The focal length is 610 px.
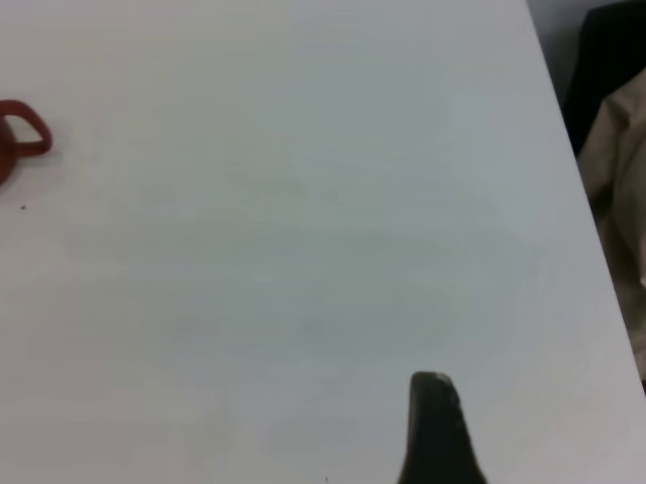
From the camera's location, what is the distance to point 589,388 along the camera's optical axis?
453 millimetres

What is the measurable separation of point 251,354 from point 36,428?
5.95 inches

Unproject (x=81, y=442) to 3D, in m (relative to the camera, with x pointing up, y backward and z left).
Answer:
(-0.131, -0.414, 0.158)

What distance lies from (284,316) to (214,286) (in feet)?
0.196

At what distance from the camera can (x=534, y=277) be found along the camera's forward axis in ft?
1.634

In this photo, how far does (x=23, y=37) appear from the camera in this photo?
603 mm

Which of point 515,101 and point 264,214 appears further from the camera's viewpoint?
point 515,101

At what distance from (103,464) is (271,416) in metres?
0.113

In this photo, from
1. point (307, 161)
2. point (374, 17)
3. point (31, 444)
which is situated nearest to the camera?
point (31, 444)

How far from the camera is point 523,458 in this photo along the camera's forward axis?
1.393ft

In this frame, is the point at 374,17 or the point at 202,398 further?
the point at 374,17

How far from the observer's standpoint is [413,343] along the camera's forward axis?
46.3cm

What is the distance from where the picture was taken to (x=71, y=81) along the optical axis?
0.579m

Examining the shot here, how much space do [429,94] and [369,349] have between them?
27.2 centimetres

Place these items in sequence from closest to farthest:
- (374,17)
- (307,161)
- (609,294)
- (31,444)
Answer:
(31,444), (609,294), (307,161), (374,17)

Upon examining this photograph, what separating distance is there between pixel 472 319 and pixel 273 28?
35.9 centimetres

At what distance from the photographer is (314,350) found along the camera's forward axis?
456 mm

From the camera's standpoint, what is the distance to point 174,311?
1.528 feet

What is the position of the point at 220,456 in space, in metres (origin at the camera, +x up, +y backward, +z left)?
(-0.140, -0.414, 0.065)

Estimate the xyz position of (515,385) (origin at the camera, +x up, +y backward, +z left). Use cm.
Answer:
(-10.1, -45.1, -14.4)

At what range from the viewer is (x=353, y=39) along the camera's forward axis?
2.063 feet

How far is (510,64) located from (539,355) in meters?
0.312

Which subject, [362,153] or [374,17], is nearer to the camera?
[362,153]
